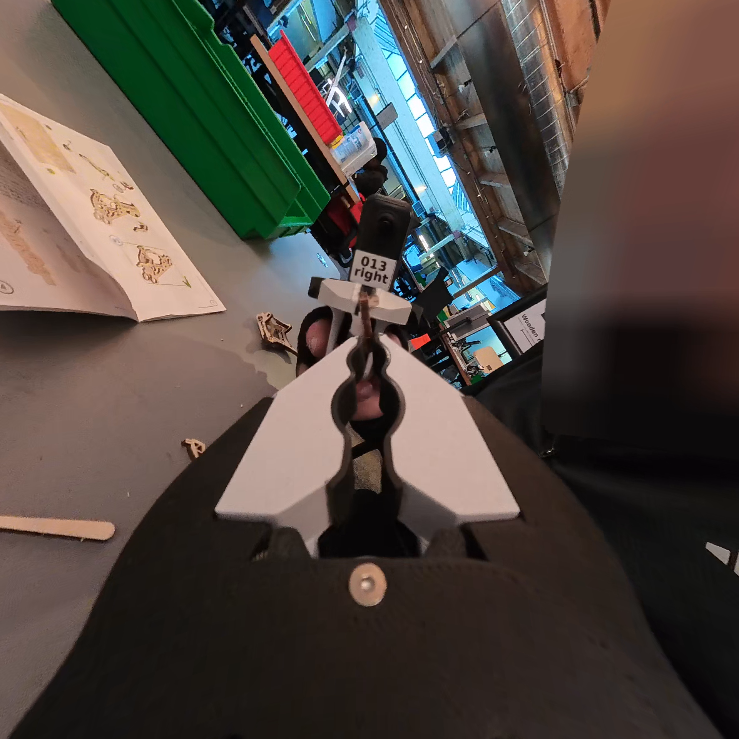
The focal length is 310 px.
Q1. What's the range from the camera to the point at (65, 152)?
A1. 21.7 centimetres.

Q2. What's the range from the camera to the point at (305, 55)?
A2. 488.9 centimetres.

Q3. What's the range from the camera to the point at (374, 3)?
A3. 492.5 centimetres.

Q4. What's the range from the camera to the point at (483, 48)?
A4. 323.7 centimetres.

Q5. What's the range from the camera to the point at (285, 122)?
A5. 259.1 centimetres.

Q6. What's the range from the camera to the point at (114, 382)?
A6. 16.7 centimetres.

